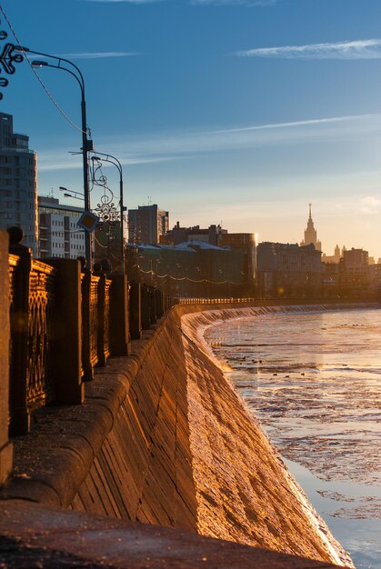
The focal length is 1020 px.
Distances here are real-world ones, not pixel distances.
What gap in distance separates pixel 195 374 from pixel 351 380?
12.5 metres

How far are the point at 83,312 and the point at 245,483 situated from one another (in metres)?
5.12

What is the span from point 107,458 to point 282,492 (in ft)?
32.8

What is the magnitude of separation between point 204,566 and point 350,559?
36.3ft

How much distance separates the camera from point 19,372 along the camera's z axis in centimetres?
646

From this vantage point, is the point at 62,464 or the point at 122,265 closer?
the point at 62,464

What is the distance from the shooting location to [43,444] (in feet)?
19.8

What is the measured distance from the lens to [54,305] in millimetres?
8625

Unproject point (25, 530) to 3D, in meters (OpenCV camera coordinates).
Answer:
(-0.58, 0.87, 3.59)

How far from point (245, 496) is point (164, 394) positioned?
3.18m

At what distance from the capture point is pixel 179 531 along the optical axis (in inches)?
148

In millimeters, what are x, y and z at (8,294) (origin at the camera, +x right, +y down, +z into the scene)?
(-947, 54, 5305)

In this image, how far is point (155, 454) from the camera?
34.0 feet

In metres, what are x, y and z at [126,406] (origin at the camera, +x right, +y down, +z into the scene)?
(-0.64, 1.22, 10.19)

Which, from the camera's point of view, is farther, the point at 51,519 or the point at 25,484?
the point at 25,484

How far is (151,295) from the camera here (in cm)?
3316

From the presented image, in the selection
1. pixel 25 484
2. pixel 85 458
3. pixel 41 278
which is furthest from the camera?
pixel 41 278

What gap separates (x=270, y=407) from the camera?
29.7m

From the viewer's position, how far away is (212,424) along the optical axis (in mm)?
18703

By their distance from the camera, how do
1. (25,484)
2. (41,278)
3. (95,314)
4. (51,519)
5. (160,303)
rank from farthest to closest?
1. (160,303)
2. (95,314)
3. (41,278)
4. (25,484)
5. (51,519)

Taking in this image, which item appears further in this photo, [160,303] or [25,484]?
[160,303]

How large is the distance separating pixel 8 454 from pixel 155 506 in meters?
3.35

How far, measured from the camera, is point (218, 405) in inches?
921
